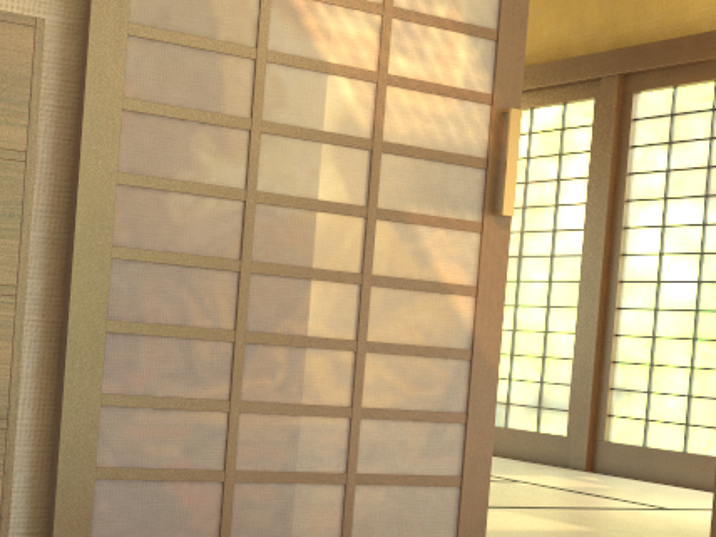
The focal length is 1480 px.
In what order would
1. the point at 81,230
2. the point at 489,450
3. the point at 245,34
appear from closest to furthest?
the point at 81,230, the point at 245,34, the point at 489,450

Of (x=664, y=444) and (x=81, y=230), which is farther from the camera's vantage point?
(x=664, y=444)

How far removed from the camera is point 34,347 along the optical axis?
3.61 m

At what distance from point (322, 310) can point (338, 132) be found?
0.47 metres

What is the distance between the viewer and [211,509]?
12.3 feet

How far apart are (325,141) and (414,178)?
0.30 metres

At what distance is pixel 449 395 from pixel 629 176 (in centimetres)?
445

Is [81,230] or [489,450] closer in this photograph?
[81,230]

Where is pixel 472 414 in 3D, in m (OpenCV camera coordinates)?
(0.33, 0.41, 4.21)

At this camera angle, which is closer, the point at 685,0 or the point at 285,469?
the point at 285,469

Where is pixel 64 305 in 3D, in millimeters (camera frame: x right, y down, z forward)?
(-726, 91, 3658)

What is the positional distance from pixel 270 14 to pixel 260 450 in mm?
1123

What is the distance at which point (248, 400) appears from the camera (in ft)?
12.5

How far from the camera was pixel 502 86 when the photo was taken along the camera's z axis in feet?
14.0

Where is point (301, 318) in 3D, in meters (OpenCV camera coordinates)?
(-0.15, 0.13, 3.91)

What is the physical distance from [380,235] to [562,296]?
15.8 feet

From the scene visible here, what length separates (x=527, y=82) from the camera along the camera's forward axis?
9064 mm

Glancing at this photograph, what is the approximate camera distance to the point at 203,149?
3.76 meters

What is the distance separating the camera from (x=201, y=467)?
3748 mm

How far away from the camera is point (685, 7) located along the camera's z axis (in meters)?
8.11

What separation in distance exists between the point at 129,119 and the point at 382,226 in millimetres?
780

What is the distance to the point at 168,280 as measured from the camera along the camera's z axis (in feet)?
12.1

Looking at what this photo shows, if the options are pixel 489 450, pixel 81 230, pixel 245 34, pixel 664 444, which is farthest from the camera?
pixel 664 444
